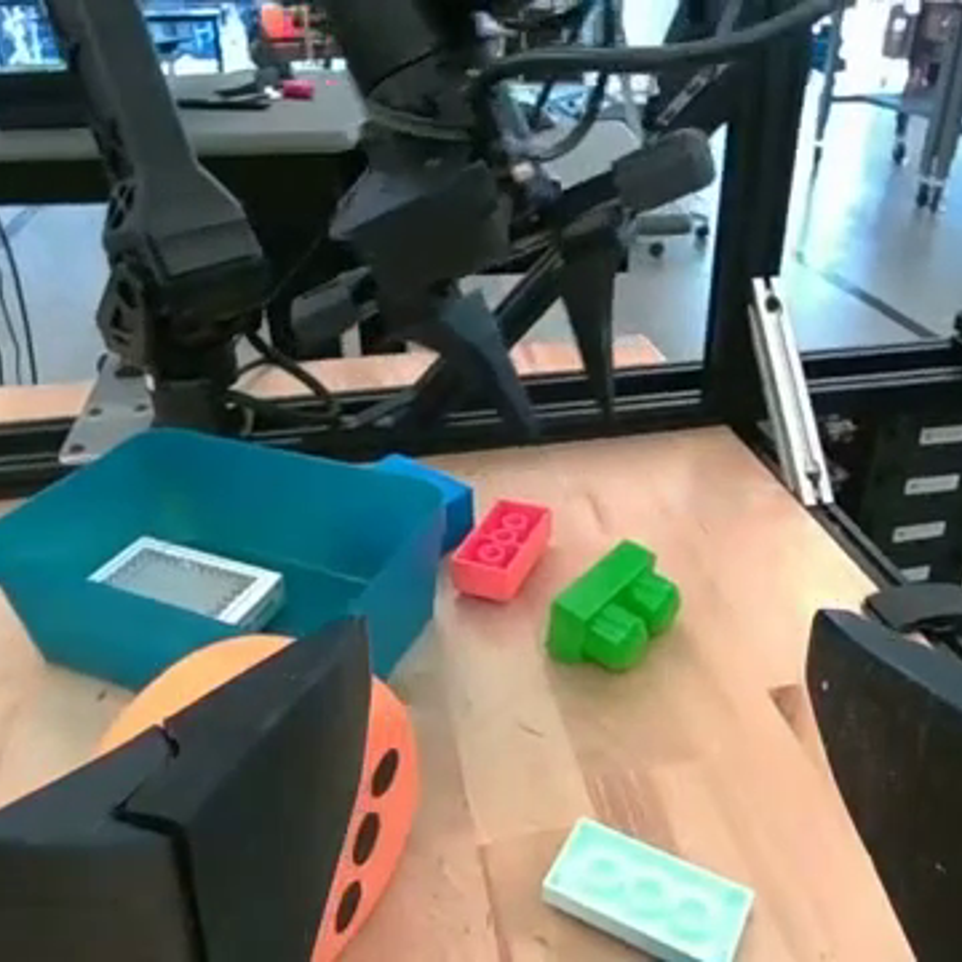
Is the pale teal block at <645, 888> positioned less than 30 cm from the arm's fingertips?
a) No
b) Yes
b) Yes
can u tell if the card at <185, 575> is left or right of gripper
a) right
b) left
b) left
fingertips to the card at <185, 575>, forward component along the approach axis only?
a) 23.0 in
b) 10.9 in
b) 10.9 in
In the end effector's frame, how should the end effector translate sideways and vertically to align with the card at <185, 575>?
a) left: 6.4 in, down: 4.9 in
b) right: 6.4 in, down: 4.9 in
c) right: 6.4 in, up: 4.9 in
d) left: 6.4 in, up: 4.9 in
a) left: 6.4 in, down: 4.9 in
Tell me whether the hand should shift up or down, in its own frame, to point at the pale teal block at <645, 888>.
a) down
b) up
a) down
